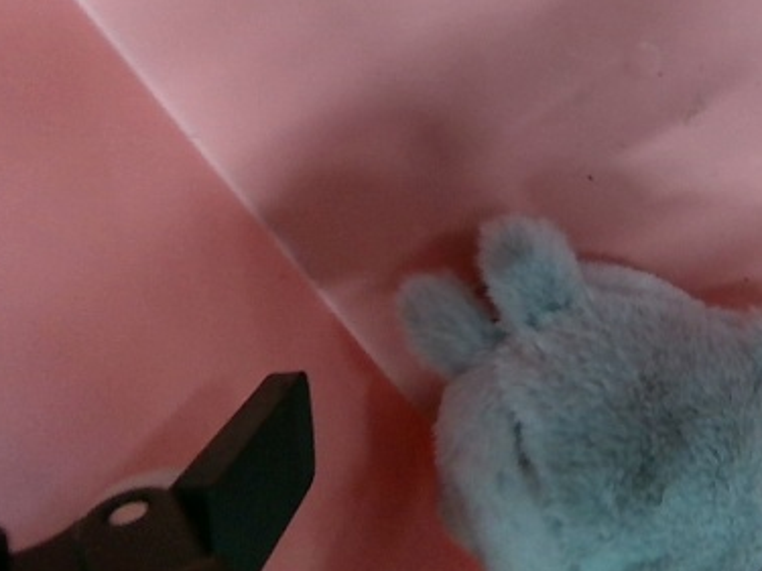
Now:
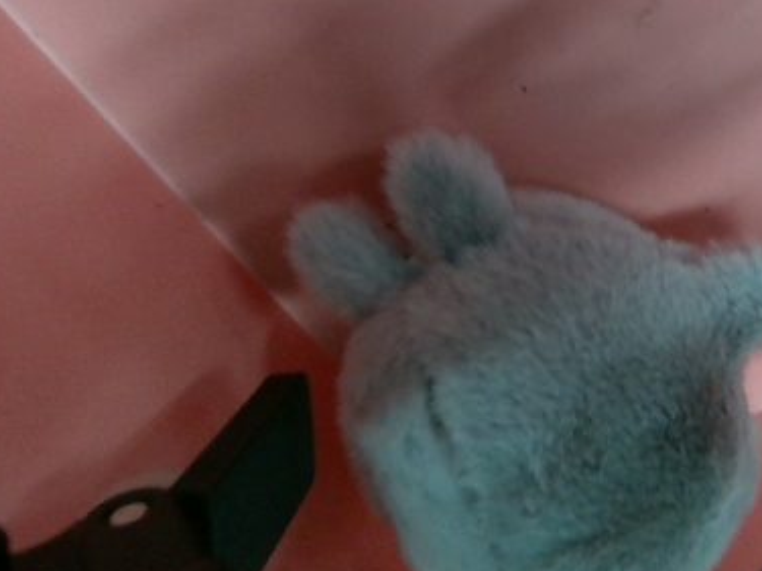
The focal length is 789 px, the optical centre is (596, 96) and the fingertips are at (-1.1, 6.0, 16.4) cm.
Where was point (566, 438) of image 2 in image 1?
[633, 474]
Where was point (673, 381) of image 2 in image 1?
[722, 427]
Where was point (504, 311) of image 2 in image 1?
[580, 367]
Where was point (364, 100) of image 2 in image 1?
[455, 187]
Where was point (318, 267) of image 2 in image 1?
[420, 330]
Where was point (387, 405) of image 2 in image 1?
[481, 447]
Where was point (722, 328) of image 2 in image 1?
out of view
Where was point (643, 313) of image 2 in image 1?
[695, 369]
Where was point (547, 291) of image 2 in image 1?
[615, 350]
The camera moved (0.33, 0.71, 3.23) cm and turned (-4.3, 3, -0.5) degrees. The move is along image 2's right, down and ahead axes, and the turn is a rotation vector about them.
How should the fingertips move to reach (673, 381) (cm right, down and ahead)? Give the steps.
Match in image 1: (722, 427)
Lens distortion: small, but there's too little parallax to triangulate reliably
Depth by eye ≈ 14.7 cm
Right of the camera = (x − centre x) × depth / focal length = (673 − 596) × 14.7 / 789 = 1.4 cm
Down from the camera = (y − centre y) × depth / focal length = (381 − 96) × 14.7 / 789 = 5.3 cm
Offset = (right, down, depth) − fingertips = (1.4, 5.3, 14.7) − (-1.1, 6.0, 16.4) = (2.5, -0.7, -1.7) cm
Between the fingers? maybe
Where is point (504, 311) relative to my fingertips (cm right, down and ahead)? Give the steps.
Match in image 1: (580, 367)
Lens distortion: small
With the camera's turn undone = (580, 367) rotated by (4.3, -3, 0.5) degrees = (537, 303)
Shift in x = 537 − 504 = 33 px
Pixels from centre = 537 − 596 = -59 px
Depth = (focal length × move right − pixels from centre × move ahead) / shift = (789 × 0.33 − (-59) × 3.23) / 33 = (260.37 − (-190.57)) / 33 = 450.94 / 33 = 13.7 cm
Right of the camera = (x − centre x) × depth / focal length = (504 − 596) × 13.7 / 789 = -1.6 cm
Down from the camera = (y − centre y) × depth / focal length = (311 − 96) × 13.7 / 789 = 3.7 cm
Offset = (right, down, depth) − fingertips = (-1.6, 3.7, 13.7) − (-1.1, 6.0, 16.4) = (-0.5, -2.3, -2.7) cm
Between the fingers? no
